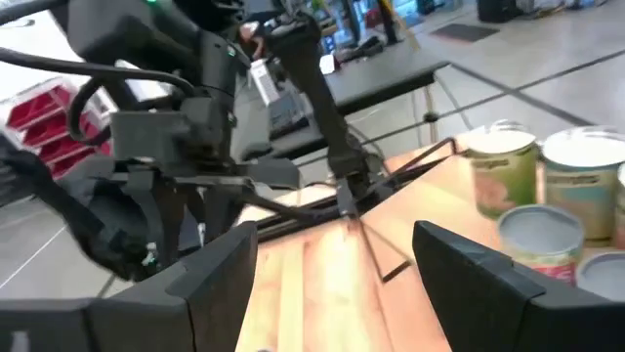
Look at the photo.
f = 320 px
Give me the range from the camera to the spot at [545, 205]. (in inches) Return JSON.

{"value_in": 11.9}

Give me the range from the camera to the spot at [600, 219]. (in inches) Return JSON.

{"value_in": 11.3}

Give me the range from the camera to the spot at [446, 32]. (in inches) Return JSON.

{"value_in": 203.1}

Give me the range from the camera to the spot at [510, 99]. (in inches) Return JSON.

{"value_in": 109.7}

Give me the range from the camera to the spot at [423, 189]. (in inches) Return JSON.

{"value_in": 19.2}

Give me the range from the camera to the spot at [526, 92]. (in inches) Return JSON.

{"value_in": 110.0}

